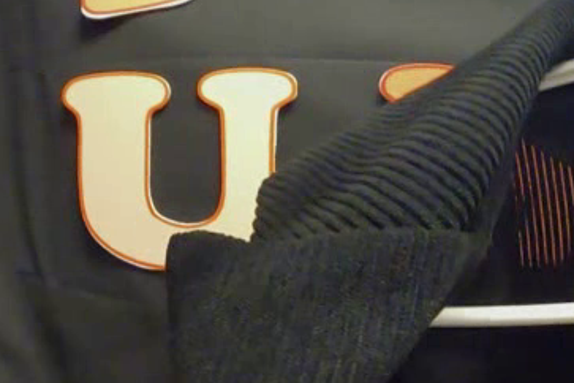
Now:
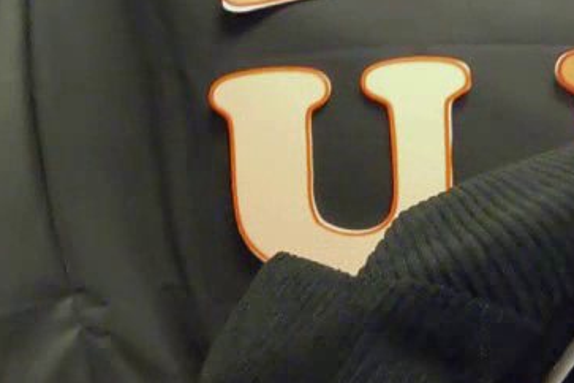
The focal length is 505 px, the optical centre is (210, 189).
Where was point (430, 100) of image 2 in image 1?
[259, 107]
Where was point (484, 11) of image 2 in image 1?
[322, 27]
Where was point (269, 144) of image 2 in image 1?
[112, 142]
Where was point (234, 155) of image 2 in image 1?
[81, 151]
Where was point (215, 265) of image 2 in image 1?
[64, 253]
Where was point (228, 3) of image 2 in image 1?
[87, 11]
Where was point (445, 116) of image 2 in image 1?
[271, 121]
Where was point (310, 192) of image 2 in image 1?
[148, 187]
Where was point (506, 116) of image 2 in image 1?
[330, 123]
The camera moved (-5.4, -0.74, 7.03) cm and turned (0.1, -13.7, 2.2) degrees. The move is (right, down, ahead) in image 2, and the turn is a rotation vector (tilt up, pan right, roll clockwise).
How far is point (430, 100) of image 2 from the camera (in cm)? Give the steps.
Same point in image 1: (259, 107)
Lens distortion: too large to triangulate
Depth ≈ 60.1 cm
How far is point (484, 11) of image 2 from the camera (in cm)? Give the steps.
Same point in image 1: (322, 27)
Lens distortion: too large to triangulate
Depth ≈ 56.4 cm
